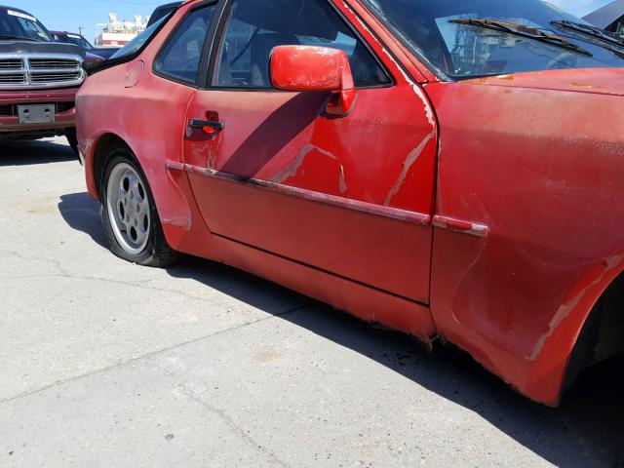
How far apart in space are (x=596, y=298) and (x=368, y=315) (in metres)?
0.97

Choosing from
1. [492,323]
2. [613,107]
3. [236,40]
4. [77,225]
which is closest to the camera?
[613,107]

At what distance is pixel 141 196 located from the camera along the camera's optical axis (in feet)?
12.2

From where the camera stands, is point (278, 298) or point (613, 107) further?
point (278, 298)

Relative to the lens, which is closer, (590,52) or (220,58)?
(590,52)

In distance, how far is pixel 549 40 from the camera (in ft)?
8.12

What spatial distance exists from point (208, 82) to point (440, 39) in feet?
4.04

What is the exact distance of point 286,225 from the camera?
2705mm

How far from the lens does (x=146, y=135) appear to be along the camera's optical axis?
3.41m

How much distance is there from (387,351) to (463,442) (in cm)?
69

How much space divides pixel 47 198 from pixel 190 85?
3.20 meters

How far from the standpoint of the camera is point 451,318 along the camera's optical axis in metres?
2.19

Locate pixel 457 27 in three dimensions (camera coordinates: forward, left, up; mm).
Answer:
(2486, -578, 817)

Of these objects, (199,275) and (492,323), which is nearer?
(492,323)

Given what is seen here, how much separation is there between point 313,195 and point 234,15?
3.84 ft

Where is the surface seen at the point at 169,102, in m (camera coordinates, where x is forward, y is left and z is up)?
(3.26, 0.74, 0.68)

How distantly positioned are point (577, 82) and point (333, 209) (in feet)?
3.16

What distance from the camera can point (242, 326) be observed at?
9.97ft

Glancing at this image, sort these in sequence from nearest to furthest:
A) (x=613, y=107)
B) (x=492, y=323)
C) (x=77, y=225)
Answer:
(x=613, y=107)
(x=492, y=323)
(x=77, y=225)

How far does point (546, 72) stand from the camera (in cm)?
218

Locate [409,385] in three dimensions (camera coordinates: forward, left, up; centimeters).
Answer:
(251, -39, -61)

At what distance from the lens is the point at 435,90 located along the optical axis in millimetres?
2184

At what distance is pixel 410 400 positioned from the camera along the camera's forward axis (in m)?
2.40
